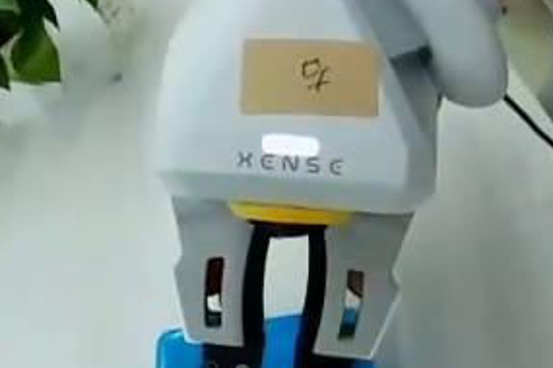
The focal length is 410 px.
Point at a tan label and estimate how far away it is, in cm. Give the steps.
Location: (290, 78)
Endpoints: (243, 75), (377, 80)
Span in the image = √((377 − 243)² + (80 − 75)²) = 134 px
True span ≈ 2.6 cm
Depth = focal length × true span ÷ span in the image = 410 × 2.6 ÷ 134 = 8.0 cm
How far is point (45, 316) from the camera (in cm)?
31.3
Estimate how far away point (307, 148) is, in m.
0.074
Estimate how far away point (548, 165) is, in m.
0.306
